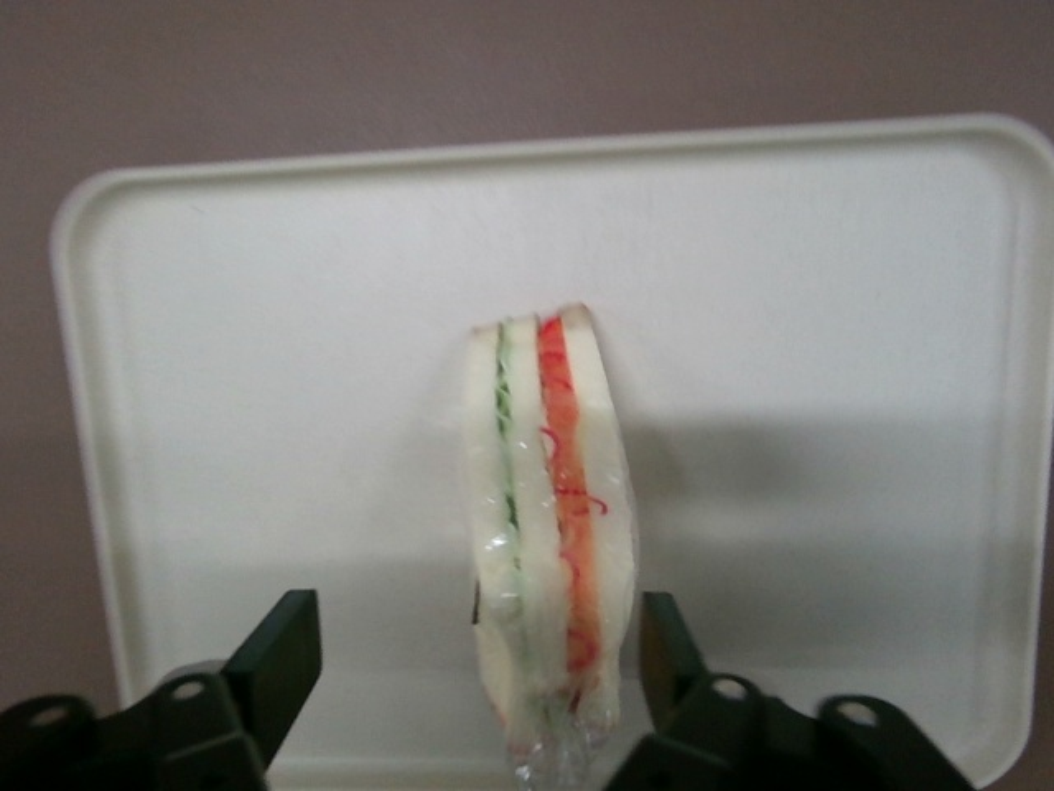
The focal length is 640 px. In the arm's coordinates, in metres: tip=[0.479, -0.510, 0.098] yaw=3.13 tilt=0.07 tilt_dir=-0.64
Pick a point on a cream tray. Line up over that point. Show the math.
Cream tray: at (249, 414)
Spot straight below the gripper: (494, 573)
Error right in the picture ~ -0.108 m
Error up in the picture ~ 0.037 m
Picture right, in the arm's axes = (cos(yaw), sin(yaw)) = (cos(3.13), sin(3.13)) = (-1.000, 0.012)
Picture up, in the arm's axes = (-sin(yaw), cos(yaw)) = (-0.012, -1.000)
Move = error right * picture right + error up * picture up = -0.108 * (-1.000, 0.012) + 0.037 * (-0.012, -1.000) = (0.108, -0.038) m
Target = tip + move = (0.479, -0.510) + (0.108, -0.038) = (0.587, -0.548) m
Length of the move = sqrt(0.108**2 + (-0.038)**2) = 0.114 m
Already lined up (within 0.02 m)? 0.114 >= 0.02, so no
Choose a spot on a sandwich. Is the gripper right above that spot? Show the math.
Sandwich: at (552, 513)
Spot straight below the gripper: (494, 573)
Error right in the picture ~ 0.018 m
Error up in the picture ~ 0.015 m
Picture right, in the arm's axes = (cos(yaw), sin(yaw)) = (cos(3.13), sin(3.13)) = (-1.000, 0.012)
Picture up, in the arm's axes = (-sin(yaw), cos(yaw)) = (-0.012, -1.000)
Move = error right * picture right + error up * picture up = 0.018 * (-1.000, 0.012) + 0.015 * (-0.012, -1.000) = (-0.018, -0.015) m
Target = tip + move = (0.479, -0.510) + (-0.018, -0.015) = (0.461, -0.525) m
Length of the move = sqrt((-0.018)**2 + (-0.015)**2) = 0.023 m
Lined up (within 0.02 m)? 0.023 >= 0.02, so no
